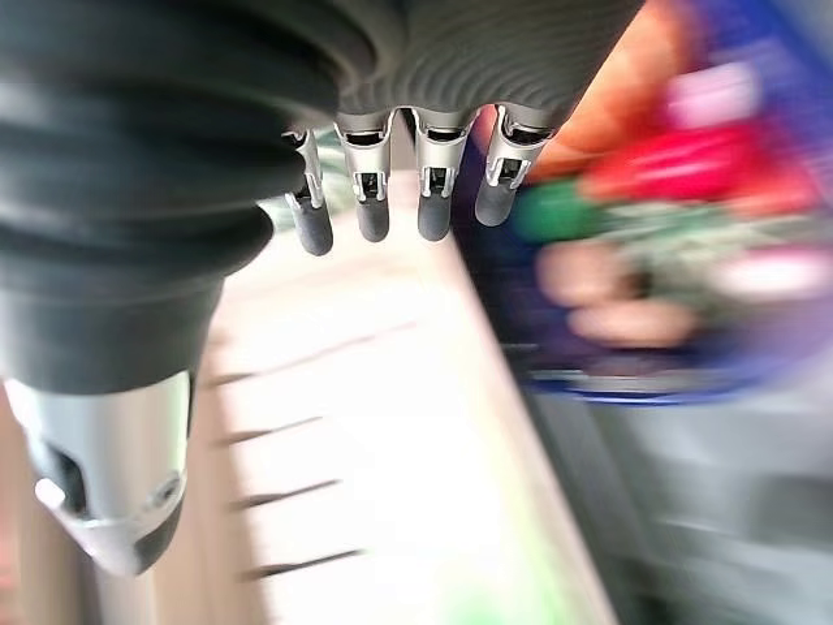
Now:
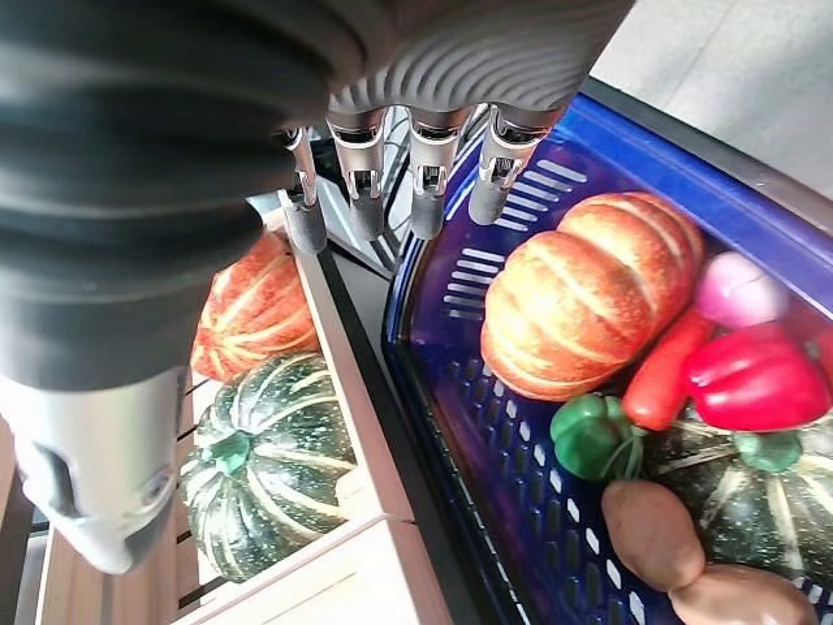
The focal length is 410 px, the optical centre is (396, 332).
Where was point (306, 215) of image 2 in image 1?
on the gripper
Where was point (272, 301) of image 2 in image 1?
hidden
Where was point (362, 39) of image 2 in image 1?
on the gripper
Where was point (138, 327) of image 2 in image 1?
on the gripper
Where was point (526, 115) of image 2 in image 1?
on the gripper
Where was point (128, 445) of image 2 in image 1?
on the gripper
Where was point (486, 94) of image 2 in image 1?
on the gripper
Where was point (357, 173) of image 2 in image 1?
on the gripper
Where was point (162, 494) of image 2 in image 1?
on the gripper
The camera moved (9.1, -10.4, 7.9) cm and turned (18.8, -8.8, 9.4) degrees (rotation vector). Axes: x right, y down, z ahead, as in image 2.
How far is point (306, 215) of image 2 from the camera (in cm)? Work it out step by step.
In image 1: it moves with the camera, so can't triangulate
Depth ≈ 15.9 cm
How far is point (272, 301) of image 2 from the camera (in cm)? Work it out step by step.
In image 1: hidden, so can't triangulate
Depth ≈ 50.1 cm
